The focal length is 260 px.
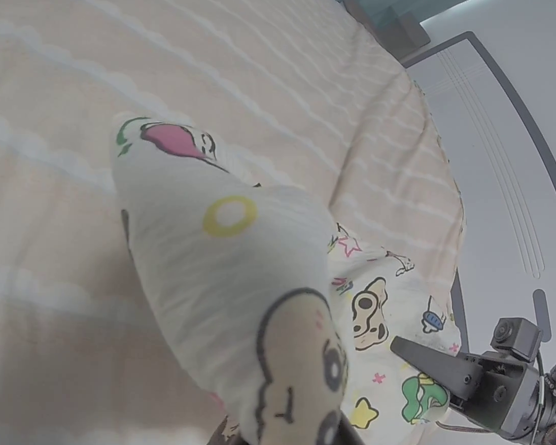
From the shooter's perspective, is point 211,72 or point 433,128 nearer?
point 211,72

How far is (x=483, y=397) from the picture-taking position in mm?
131

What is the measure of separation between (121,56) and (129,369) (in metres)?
0.23

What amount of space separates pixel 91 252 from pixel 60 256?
1.7 centimetres

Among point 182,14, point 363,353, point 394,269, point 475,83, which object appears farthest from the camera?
point 475,83

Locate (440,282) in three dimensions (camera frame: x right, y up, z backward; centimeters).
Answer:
(35.9, -12.8, -50.8)

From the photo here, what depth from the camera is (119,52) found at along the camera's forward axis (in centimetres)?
18.1

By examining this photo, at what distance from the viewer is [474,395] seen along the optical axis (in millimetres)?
139

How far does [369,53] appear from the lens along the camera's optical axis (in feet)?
2.32

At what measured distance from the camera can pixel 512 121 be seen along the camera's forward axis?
72.4 centimetres

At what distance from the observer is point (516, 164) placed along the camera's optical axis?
684 mm

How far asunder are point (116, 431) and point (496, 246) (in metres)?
0.97

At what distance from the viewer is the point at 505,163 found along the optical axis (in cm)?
71.3

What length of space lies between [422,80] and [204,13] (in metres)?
1.17

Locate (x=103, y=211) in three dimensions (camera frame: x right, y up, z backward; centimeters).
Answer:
(-10.2, 0.8, -13.9)

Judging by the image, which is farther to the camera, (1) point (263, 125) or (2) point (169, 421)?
(1) point (263, 125)

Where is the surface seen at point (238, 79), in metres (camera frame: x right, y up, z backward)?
(-0.045, 0.159, -0.275)

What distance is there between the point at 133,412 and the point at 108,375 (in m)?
0.03

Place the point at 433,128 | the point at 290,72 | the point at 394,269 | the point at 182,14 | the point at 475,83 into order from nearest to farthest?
the point at 394,269 → the point at 182,14 → the point at 290,72 → the point at 433,128 → the point at 475,83

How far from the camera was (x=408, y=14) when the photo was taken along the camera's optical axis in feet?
3.91

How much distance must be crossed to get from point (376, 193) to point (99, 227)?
1.337 feet

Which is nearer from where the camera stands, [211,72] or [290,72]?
[211,72]

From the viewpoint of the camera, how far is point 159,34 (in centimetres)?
21.5
